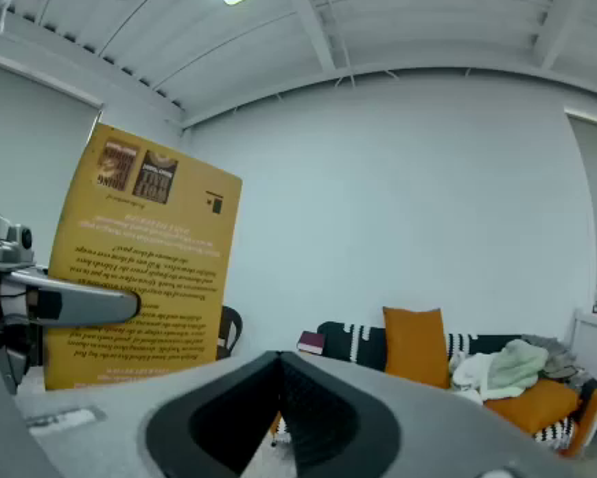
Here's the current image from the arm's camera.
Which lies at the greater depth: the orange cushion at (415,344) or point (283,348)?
Point (283,348), it's more distant.
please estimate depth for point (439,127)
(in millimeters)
That's 1324 mm.
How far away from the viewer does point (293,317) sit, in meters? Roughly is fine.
It's 1.53 m away.
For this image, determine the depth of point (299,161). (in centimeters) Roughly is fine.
Maybe 170 cm.
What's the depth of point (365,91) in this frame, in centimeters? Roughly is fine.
Somewhere near 158 cm.
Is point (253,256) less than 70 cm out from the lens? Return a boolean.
false
